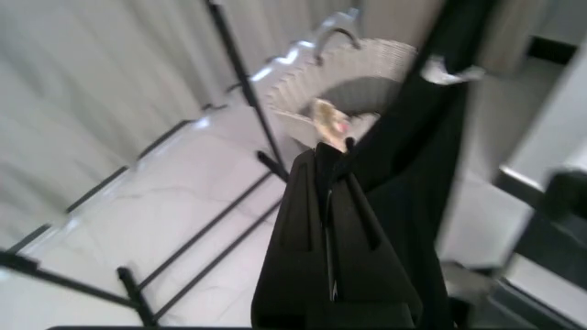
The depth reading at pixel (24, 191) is 4.0 ft.
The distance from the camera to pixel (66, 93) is 3.8 ft.
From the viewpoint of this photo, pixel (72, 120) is 4.0 ft away.
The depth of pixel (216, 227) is 3.9 ft.
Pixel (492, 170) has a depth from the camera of 3.6 ft.
